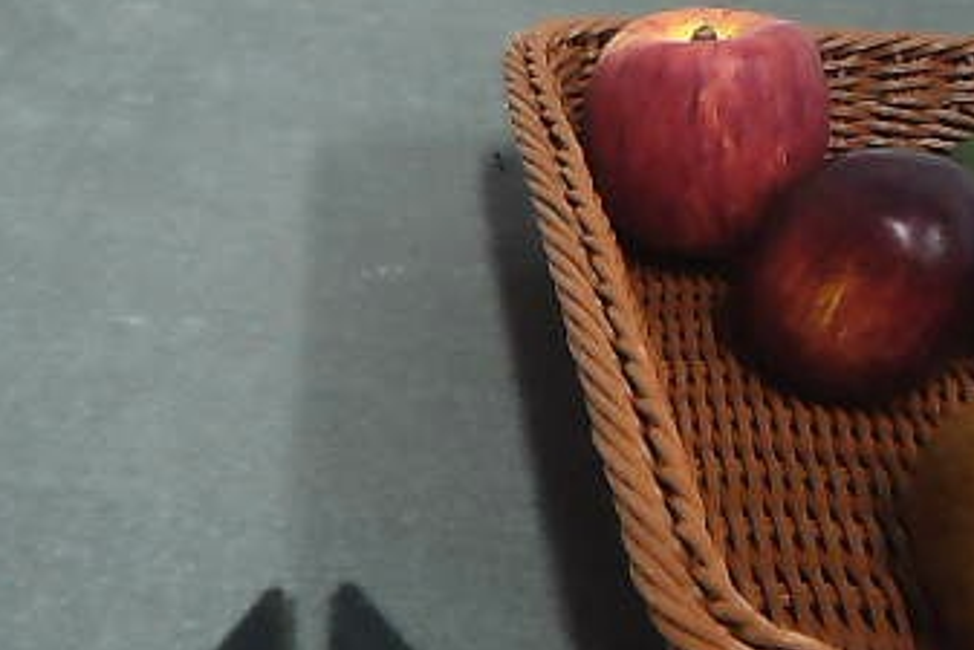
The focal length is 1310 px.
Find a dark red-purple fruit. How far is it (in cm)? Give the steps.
Position in the image: (868, 270)
Endpoints: (797, 392), (944, 157)
Size in pixels = √((944 - 797)² + (392 - 157)²) = 277 px
Physical size ≈ 6.8 cm
Distance from the camera = focal length · physical size / size in pixels = 1310 · 6.8 / 277 = 32.2 cm
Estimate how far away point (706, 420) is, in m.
0.335
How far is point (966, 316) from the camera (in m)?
0.322
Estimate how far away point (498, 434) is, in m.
0.340
